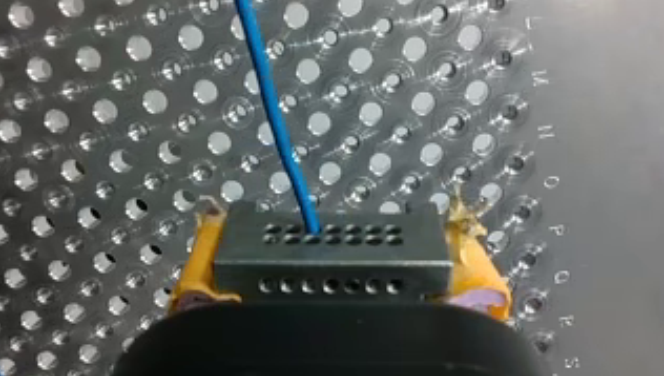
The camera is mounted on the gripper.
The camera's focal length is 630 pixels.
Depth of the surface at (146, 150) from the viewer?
approximately 248 millimeters
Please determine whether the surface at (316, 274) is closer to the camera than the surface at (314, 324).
nope
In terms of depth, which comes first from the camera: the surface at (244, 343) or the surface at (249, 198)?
the surface at (244, 343)
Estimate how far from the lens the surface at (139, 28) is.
approximately 235 millimeters
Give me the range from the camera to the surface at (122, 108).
approximately 244 millimeters
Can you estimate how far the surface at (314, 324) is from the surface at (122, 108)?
approximately 183 millimeters
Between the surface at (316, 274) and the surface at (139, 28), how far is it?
approximately 153 millimeters
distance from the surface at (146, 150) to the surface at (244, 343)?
approximately 180 millimeters
